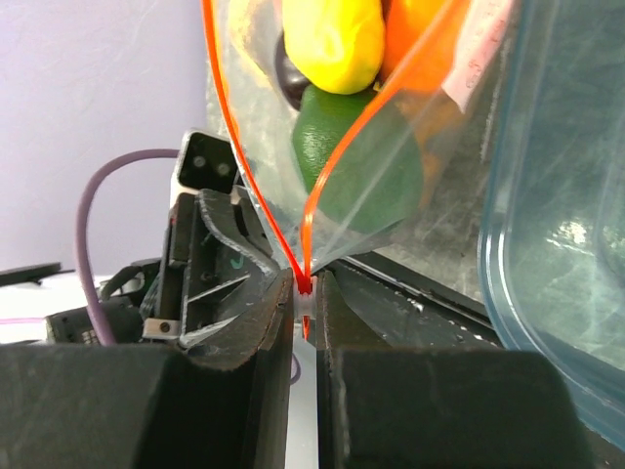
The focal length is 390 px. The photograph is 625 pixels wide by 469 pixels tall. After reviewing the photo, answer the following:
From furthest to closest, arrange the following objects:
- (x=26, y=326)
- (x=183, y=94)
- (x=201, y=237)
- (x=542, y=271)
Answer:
(x=183, y=94) > (x=26, y=326) > (x=542, y=271) > (x=201, y=237)

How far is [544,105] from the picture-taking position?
0.24m

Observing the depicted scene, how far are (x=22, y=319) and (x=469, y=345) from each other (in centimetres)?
43.1

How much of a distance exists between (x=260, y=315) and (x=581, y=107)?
237 mm

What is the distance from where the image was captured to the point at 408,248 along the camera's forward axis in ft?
1.15

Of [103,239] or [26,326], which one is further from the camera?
[103,239]

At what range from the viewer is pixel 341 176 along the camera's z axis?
16.9 cm

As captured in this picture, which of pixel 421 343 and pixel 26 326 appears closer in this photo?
pixel 421 343

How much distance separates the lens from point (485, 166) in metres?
0.28

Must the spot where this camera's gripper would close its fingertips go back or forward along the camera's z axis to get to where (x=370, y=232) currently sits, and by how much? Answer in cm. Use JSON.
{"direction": "forward", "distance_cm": 3.2}

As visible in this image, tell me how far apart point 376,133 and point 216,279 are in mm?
127

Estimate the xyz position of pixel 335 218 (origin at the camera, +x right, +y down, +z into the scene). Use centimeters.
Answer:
(0.7, -0.6, 16.6)

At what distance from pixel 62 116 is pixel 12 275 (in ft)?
0.79

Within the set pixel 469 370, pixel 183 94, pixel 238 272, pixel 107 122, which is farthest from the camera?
pixel 183 94

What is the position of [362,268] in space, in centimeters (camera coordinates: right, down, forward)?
(4.5, 3.8, 40.5)

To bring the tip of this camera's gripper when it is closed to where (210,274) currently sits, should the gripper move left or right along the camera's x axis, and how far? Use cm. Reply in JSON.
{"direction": "left", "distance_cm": 6.0}

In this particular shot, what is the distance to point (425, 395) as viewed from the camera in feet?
0.10

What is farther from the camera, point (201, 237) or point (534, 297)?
point (534, 297)

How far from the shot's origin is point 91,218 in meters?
0.62

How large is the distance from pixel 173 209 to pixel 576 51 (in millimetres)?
268

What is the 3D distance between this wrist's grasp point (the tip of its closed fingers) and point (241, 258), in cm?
7.2

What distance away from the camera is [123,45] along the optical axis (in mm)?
568

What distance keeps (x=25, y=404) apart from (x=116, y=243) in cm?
70.4

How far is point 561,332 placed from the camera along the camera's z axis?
0.26m

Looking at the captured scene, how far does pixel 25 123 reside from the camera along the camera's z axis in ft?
1.73

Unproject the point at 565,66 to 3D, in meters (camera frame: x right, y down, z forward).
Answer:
(0.150, -0.101, 0.231)

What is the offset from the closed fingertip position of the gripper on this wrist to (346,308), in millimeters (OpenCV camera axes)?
(12, 2, -46)
